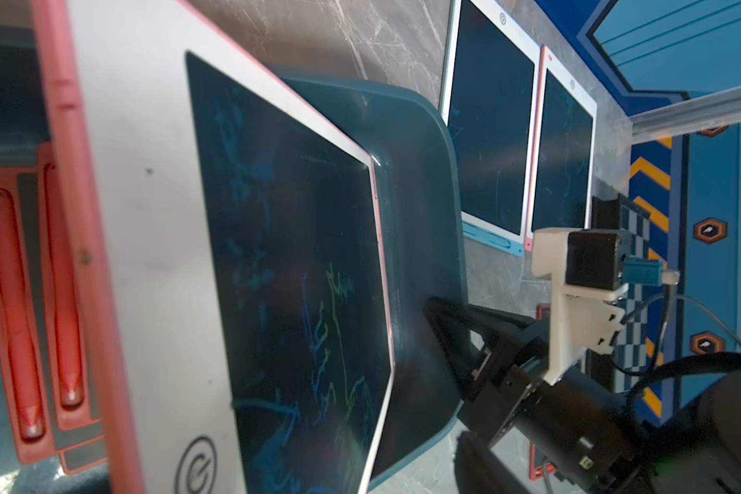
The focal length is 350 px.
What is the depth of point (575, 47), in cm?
60.7
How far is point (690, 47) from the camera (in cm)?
56.9
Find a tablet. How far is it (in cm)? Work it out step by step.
Location: (493, 55)
Opposite edges: (476, 240), (497, 2)
Size in pixels = √((497 - 476)² + (240 - 2)²) = 239 px
Real size ≈ 28.3 cm
Distance = focal length · real size / size in pixels = 350 · 28.3 / 239 = 41.4 cm
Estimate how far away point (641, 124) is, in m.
0.739
